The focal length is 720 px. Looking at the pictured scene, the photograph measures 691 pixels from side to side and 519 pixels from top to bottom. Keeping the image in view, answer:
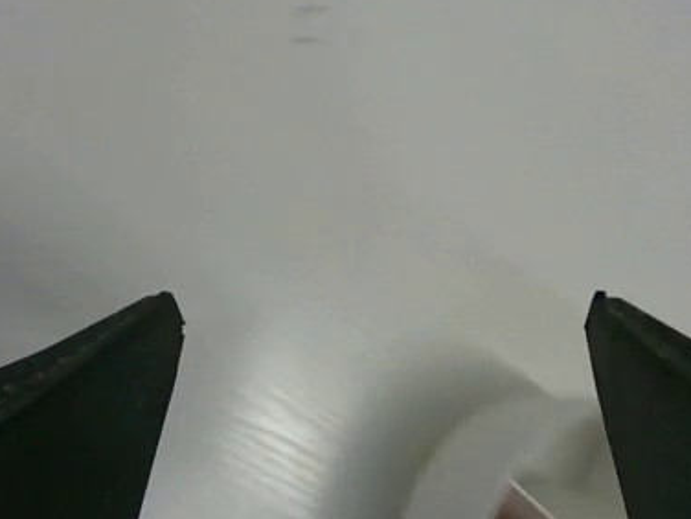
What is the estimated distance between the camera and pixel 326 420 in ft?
1.13

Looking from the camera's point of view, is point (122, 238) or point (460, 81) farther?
point (460, 81)

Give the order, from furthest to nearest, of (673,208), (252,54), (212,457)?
(673,208)
(252,54)
(212,457)

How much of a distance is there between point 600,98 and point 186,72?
9.66 inches

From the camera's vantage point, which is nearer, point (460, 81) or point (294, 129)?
point (294, 129)

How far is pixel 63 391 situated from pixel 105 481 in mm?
22

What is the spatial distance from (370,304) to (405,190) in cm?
6.3

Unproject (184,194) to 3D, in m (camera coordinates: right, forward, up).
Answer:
(-0.074, 0.340, 0.030)

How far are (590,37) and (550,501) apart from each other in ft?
0.95

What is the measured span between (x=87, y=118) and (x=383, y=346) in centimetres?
17.4

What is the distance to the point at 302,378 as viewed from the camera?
0.34 m

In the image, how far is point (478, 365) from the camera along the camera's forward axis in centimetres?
37.4

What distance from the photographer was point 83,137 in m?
0.33

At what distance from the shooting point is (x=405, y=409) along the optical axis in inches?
14.11

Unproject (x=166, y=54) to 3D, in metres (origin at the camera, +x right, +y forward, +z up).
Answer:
(-0.085, 0.346, 0.098)

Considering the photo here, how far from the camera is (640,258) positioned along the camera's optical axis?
1.375ft

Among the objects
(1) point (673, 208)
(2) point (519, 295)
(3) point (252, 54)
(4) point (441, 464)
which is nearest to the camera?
(4) point (441, 464)

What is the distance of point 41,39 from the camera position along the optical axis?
0.33 meters

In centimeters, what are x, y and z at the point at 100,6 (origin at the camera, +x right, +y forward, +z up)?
(-11.4, 34.0, 11.8)

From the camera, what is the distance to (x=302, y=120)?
36.3 centimetres

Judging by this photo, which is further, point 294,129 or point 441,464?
point 294,129

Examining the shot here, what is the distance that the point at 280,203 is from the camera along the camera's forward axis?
1.160 ft

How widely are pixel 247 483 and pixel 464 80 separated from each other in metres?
0.24
